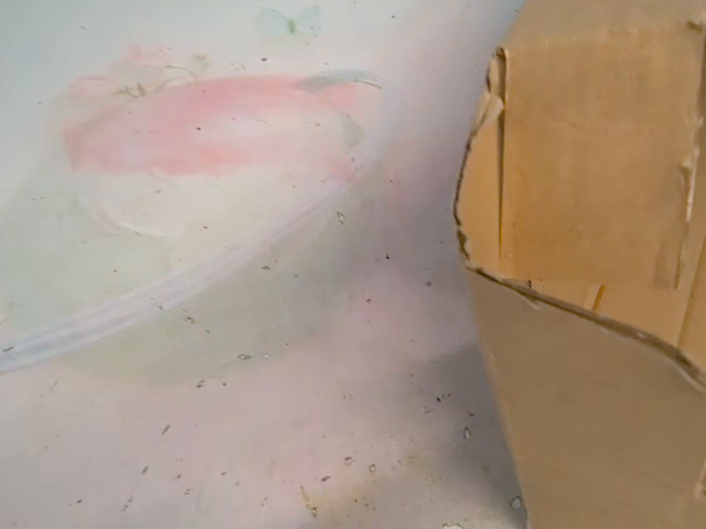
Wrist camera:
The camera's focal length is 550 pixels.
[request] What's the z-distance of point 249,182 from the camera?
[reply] About 0.337m
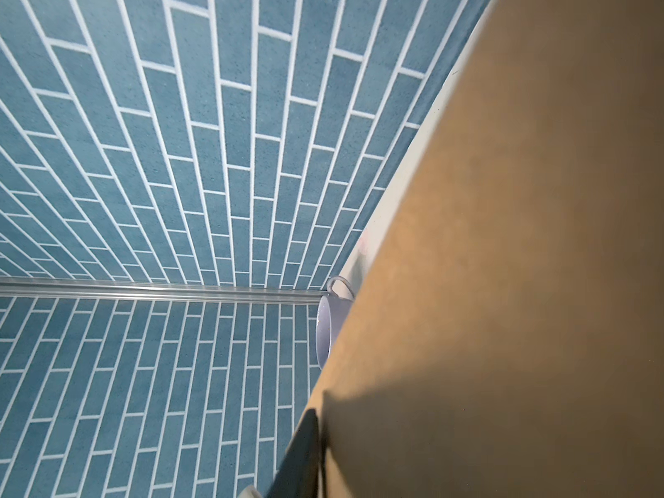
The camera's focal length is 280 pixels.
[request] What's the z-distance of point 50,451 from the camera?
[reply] About 0.570m
